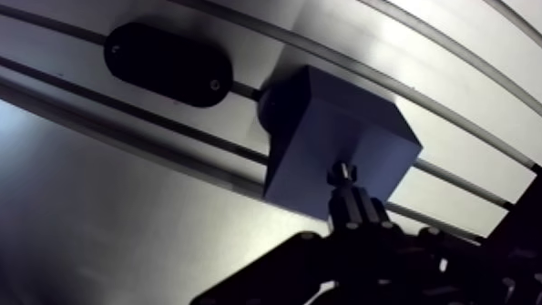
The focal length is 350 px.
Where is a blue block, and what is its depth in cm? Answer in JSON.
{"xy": [331, 122], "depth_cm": 19.6}
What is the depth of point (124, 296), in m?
0.380
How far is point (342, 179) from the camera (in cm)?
20.0
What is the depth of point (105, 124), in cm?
27.3
